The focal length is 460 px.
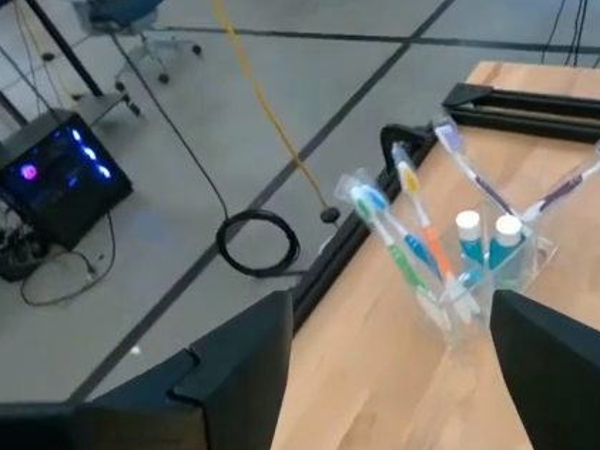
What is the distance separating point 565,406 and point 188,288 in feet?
6.080

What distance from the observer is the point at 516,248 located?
16.24 inches

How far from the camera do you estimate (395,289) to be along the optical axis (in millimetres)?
514

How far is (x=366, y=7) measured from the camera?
3.183 m

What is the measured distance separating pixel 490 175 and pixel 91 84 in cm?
315.1

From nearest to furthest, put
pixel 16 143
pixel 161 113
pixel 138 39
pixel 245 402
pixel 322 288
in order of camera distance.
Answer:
pixel 245 402, pixel 322 288, pixel 16 143, pixel 161 113, pixel 138 39

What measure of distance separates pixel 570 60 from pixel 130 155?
240.2 centimetres

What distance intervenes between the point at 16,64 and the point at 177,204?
1.442m

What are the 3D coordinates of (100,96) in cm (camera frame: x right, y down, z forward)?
(-131.2, -85.5, 319.5)

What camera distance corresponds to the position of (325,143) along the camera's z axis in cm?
223.3

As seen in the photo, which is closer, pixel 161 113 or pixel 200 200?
pixel 200 200

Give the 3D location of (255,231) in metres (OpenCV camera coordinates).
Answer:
(-0.176, 0.027, 1.931)

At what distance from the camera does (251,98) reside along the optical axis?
280.0cm

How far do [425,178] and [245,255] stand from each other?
1.301m

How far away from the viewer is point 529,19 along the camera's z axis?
241.9cm

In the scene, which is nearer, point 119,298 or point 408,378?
point 408,378

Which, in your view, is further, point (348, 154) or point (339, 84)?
point (339, 84)

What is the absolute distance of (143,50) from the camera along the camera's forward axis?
3.600 metres

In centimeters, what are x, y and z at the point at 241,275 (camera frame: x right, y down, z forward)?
(-21.9, 19.4, 180.2)

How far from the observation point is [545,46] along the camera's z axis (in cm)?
219.8

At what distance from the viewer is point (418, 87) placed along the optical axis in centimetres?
231.1

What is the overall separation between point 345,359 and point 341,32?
2964 millimetres

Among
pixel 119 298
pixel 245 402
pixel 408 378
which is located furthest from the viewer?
pixel 119 298
